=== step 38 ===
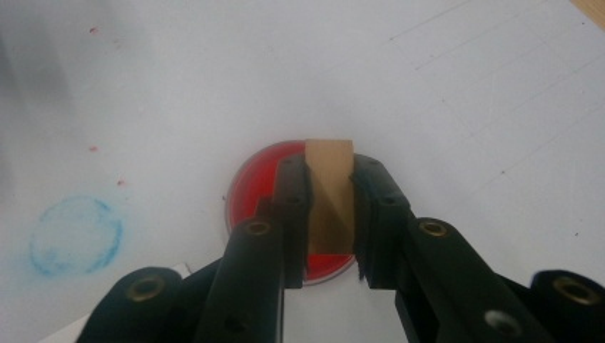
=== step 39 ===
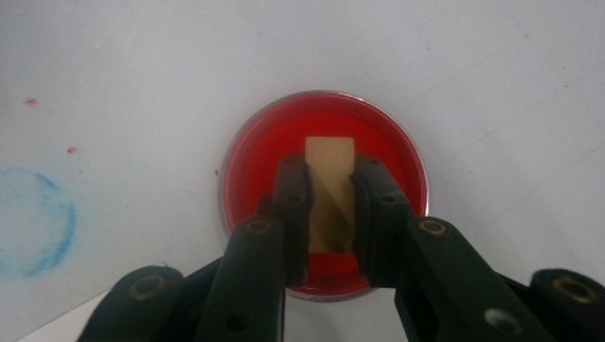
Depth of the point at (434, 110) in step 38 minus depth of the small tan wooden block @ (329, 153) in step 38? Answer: Around 11.4 centimetres, I think.
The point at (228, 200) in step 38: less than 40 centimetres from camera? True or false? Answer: true
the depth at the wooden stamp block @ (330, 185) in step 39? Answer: That's 8.7 centimetres.
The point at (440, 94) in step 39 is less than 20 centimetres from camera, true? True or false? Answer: true
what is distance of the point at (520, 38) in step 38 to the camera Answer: It's 23.6 centimetres away.
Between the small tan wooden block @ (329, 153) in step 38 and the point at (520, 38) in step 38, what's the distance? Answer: 23.3 centimetres or so.
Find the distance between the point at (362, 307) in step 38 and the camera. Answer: Depth: 16.7 centimetres.
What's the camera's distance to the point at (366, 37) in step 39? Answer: It's about 14.6 centimetres away.
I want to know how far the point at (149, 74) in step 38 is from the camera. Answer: 20.8 centimetres.
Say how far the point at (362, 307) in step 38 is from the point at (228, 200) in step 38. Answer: Roughly 9.5 centimetres.
